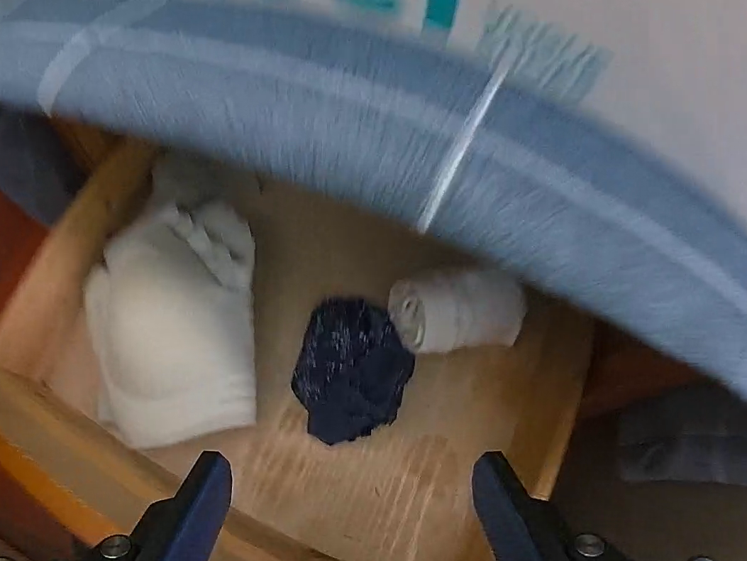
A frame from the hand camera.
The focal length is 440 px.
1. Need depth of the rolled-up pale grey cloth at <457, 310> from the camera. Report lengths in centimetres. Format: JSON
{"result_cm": 27.3}
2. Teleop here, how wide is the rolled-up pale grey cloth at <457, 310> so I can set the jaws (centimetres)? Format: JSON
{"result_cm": 5.3}
